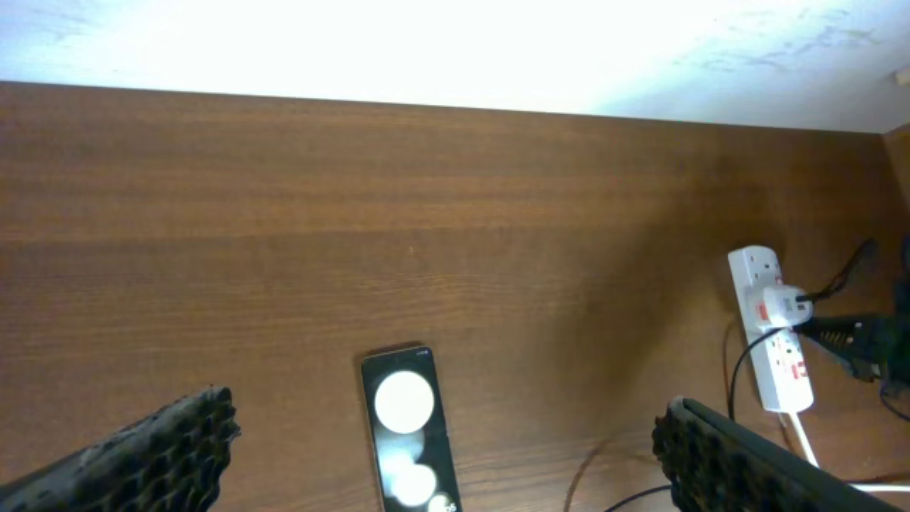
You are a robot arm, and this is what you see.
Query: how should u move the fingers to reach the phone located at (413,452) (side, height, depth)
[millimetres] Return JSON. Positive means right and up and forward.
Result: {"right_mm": -40, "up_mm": -278, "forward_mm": 232}
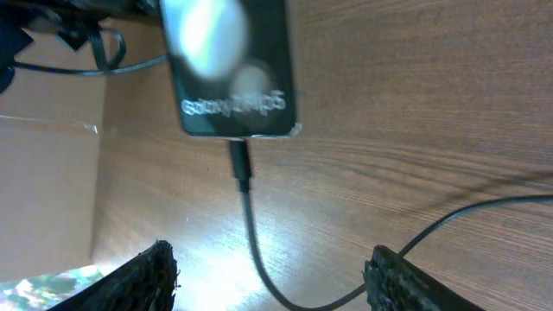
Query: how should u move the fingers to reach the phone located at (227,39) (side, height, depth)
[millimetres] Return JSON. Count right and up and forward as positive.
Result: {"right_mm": -18, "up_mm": 67, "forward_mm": 42}
